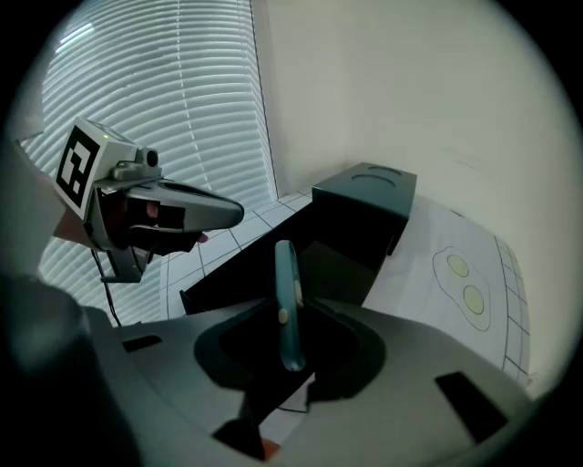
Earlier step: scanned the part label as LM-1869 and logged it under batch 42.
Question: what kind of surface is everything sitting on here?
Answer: It's a white tiled surface with dark grout lines.

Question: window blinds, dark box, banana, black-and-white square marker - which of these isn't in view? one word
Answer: Banana

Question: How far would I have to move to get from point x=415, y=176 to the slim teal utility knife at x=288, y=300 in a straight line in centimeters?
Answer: 37.4 centimeters

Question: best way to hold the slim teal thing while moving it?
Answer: Lightly around the middle, keep it steady

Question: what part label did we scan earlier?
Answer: LM-1869

